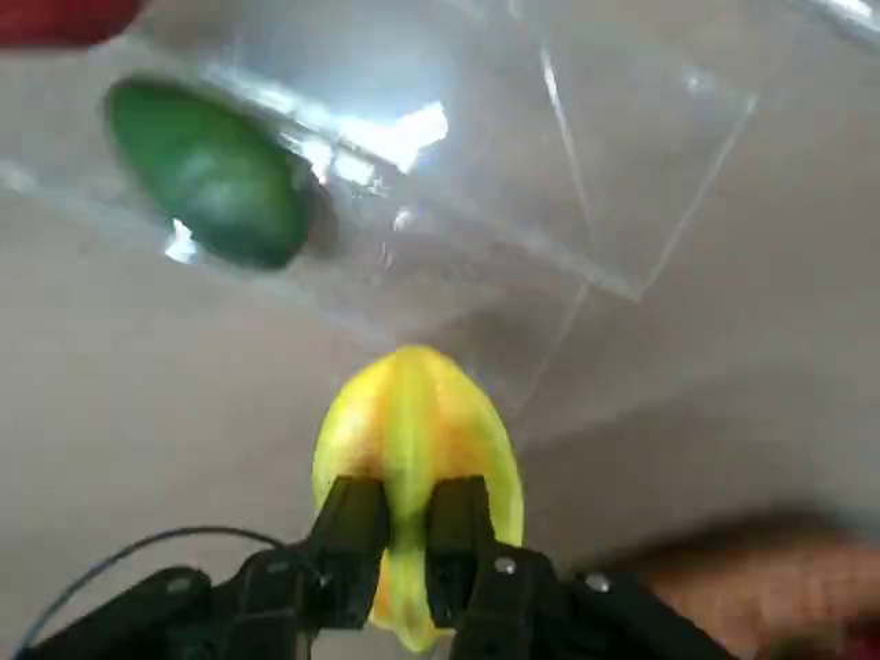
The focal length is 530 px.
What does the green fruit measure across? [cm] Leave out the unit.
5.2
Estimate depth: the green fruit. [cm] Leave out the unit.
20.0
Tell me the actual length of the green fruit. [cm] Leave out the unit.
9.4
